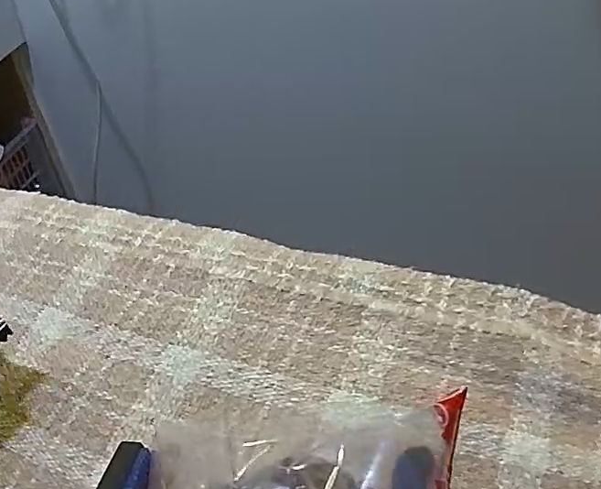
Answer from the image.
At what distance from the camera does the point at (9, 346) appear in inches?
6.3

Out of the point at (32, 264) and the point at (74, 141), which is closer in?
point at (32, 264)

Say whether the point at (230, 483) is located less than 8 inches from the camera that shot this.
yes

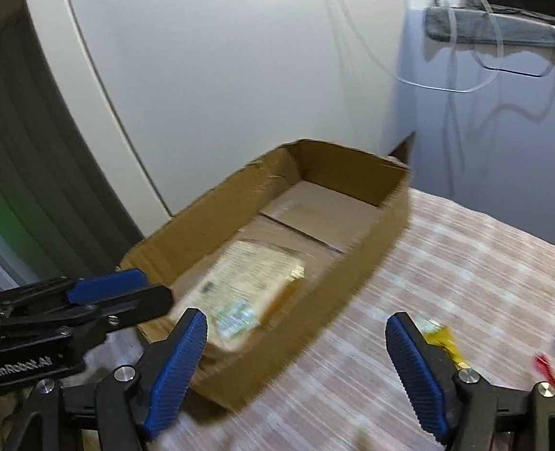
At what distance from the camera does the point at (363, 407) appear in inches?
6.8

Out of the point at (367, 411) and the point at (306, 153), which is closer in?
point at (367, 411)

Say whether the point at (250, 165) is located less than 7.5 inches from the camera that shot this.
no

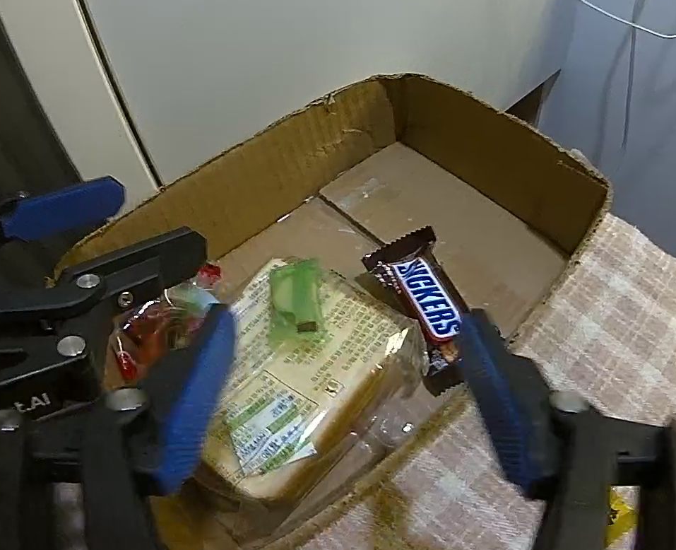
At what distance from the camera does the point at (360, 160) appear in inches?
11.6

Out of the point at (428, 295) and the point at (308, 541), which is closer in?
point at (308, 541)

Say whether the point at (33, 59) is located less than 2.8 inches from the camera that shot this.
no

